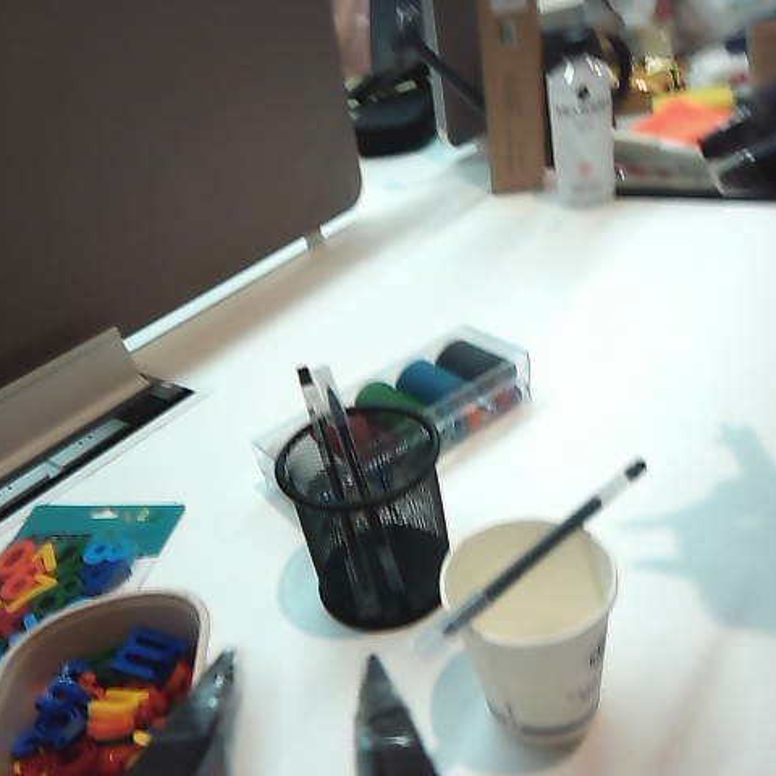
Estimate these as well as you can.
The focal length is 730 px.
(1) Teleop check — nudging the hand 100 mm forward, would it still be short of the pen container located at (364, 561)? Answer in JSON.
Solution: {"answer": true}
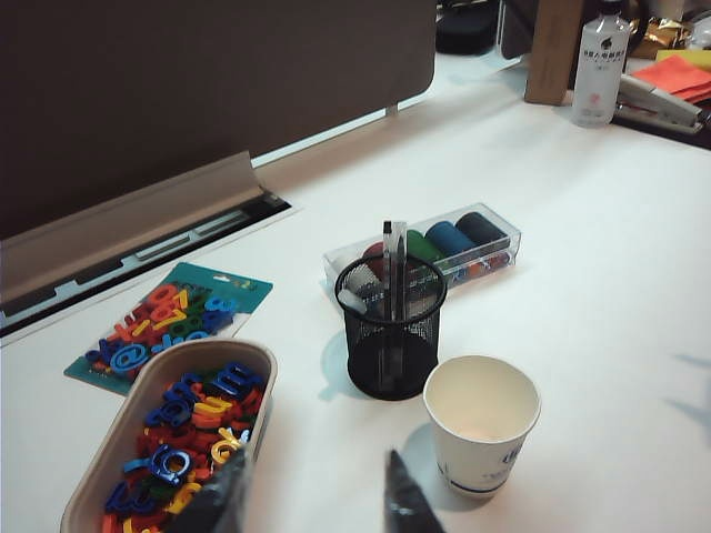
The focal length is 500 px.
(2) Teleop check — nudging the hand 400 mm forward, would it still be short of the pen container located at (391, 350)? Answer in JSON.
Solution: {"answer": false}
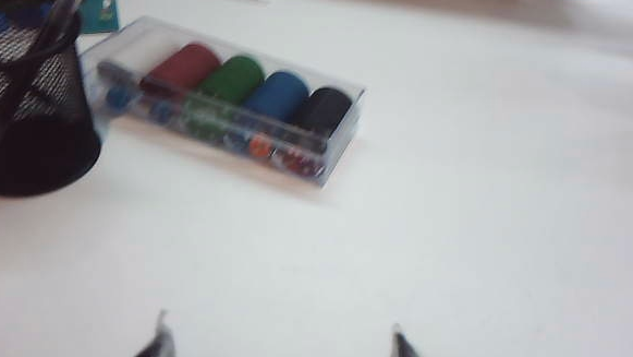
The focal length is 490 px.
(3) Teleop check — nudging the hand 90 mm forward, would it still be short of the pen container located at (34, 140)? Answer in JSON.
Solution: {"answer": true}
